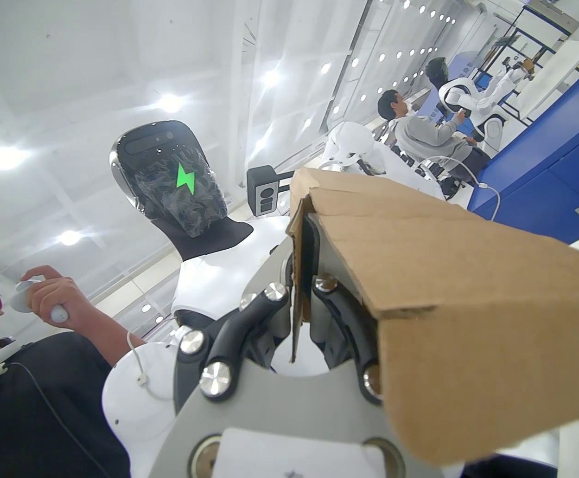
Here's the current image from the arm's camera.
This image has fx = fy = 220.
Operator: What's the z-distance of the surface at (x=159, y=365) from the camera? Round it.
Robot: About 31 cm from the camera.
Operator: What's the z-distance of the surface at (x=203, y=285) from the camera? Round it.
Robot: About 39 cm from the camera.
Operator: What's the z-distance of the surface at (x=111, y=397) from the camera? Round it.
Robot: About 29 cm from the camera.
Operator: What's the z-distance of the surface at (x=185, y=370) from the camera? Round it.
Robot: About 7 cm from the camera.
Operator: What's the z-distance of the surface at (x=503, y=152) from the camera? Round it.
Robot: About 101 cm from the camera.
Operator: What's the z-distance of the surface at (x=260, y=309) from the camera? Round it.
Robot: About 8 cm from the camera.
